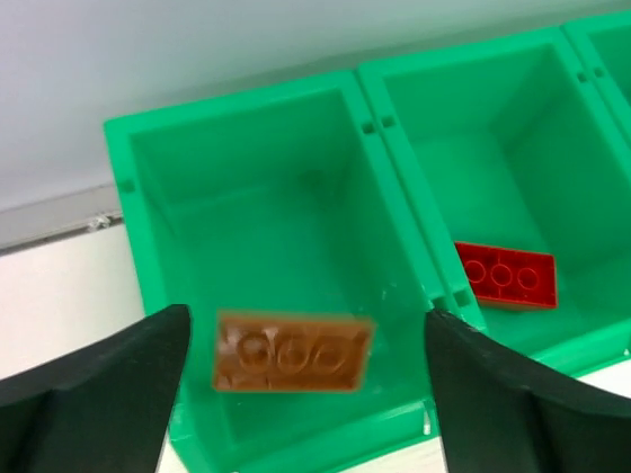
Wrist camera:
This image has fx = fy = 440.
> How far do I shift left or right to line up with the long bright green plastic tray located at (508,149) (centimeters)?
right 12.8 cm
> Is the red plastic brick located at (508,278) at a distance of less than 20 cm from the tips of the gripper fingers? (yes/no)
yes
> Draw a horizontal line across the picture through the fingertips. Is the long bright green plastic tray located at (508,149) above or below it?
above
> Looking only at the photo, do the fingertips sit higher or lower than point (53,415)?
higher
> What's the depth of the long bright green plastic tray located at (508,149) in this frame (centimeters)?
around 28.5 cm
